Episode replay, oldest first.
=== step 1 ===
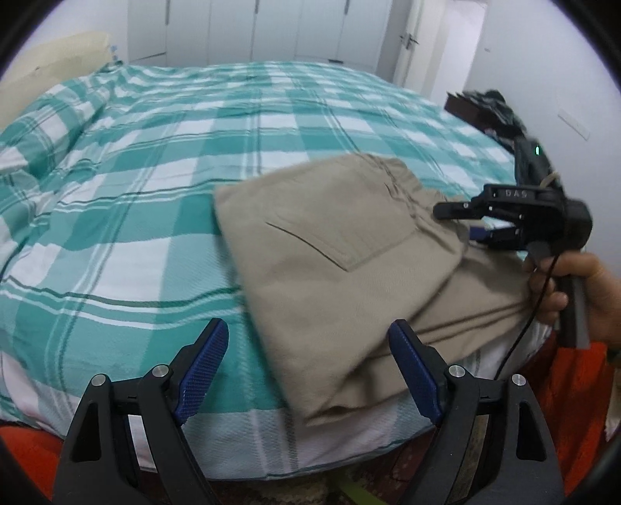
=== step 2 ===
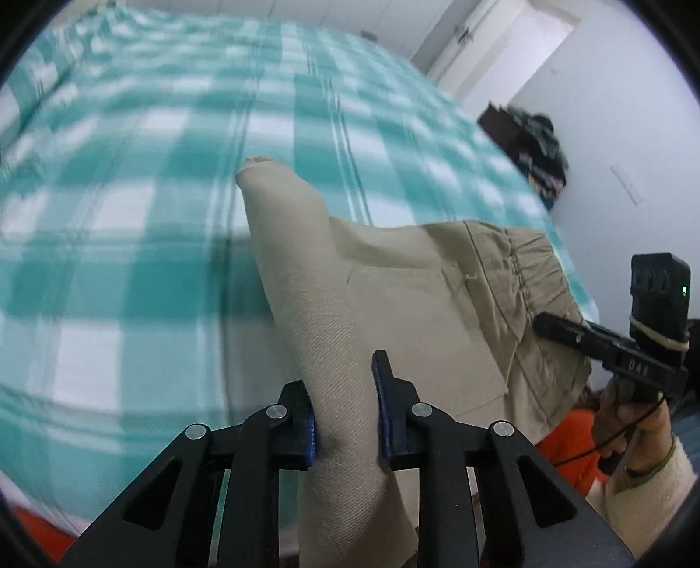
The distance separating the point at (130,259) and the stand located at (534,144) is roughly 213 cm.
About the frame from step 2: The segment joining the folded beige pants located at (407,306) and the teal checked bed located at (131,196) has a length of 31 cm.
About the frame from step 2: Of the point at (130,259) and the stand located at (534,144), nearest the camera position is the point at (130,259).
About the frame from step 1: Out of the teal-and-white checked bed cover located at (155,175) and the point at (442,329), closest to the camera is the point at (442,329).
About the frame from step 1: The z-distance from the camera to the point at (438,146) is 48 cm.
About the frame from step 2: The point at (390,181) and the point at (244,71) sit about 43 cm from each other.
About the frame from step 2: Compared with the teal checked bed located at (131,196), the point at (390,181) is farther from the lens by 17 cm.
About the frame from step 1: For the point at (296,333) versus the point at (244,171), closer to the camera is the point at (296,333).
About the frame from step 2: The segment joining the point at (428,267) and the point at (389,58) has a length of 137 cm.
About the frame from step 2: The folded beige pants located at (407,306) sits 20 cm from the camera.
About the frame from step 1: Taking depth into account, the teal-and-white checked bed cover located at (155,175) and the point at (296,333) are 32 cm apart.
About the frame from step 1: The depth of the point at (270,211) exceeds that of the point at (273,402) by 8 cm.
